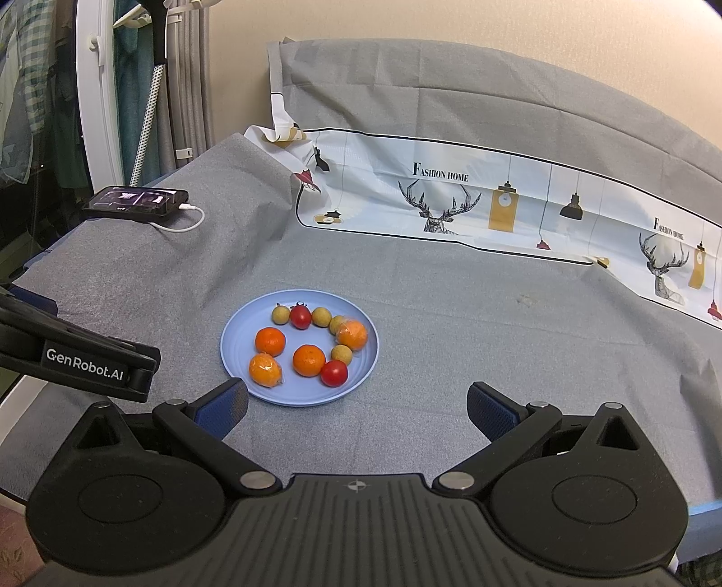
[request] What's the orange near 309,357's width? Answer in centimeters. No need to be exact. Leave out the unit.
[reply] 4
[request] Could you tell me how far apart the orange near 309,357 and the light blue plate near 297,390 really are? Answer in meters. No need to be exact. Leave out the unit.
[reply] 0.04
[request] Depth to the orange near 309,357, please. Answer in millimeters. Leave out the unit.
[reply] 382
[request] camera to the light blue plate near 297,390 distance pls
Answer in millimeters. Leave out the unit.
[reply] 375
